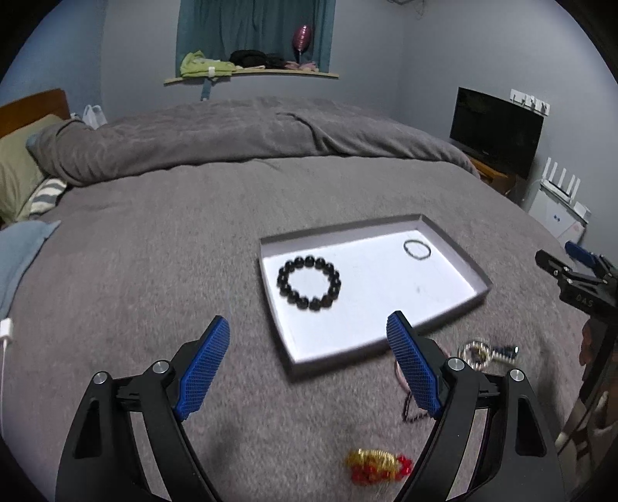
Q: What's the depth to the point at (382, 66)? Reply in plain English.
A: The distance between the lens and the point at (382, 66) is 1.847 meters.
Q: Has the tray at (456, 247) got more than 0.2 meters of space between it and the camera?
A: yes
Q: The tray at (456, 247) is how far from the point at (382, 66)? Reply in plain English.
A: A string stretched from the point at (382, 66) to the tray at (456, 247) would measure 2.558 meters.
Q: So is the point at (455, 217) further from the camera than 0.8 meters, would you say?
A: no
Q: What's the z-distance of the point at (270, 186) from the camera? Reply in plain English.
A: From the viewpoint of this photo, the point at (270, 186) is 0.521 meters away.
